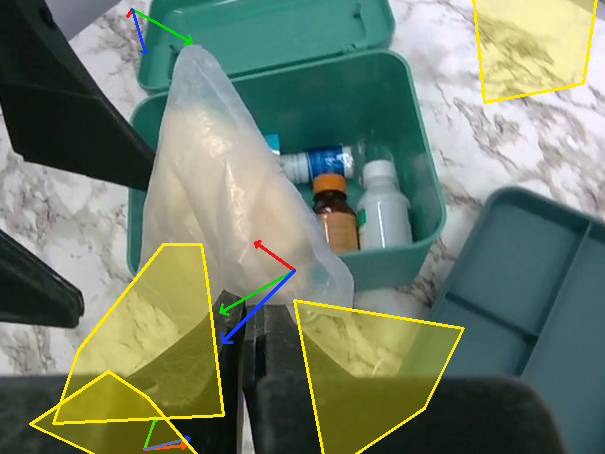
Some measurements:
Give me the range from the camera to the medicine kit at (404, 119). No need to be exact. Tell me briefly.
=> Estimated at 38 centimeters.
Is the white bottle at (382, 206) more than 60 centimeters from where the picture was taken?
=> no
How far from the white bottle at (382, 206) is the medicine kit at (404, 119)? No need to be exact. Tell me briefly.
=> Just about 7 centimeters.
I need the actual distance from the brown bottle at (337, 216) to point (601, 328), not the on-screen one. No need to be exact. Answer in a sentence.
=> They're about 22 centimeters apart.
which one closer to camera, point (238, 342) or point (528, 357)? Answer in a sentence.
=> I'd say point (238, 342).
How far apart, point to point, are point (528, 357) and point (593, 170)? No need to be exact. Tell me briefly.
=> Looks like 18 centimeters.
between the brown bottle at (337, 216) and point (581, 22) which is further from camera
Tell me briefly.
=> point (581, 22)
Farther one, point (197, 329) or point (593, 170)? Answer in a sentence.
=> That's point (593, 170).
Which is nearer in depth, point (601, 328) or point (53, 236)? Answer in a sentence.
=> I'd say point (601, 328).
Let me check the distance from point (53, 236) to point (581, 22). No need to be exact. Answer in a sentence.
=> That's roughly 58 centimeters.
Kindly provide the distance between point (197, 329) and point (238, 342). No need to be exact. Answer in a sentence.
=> They're about 1 centimeter apart.
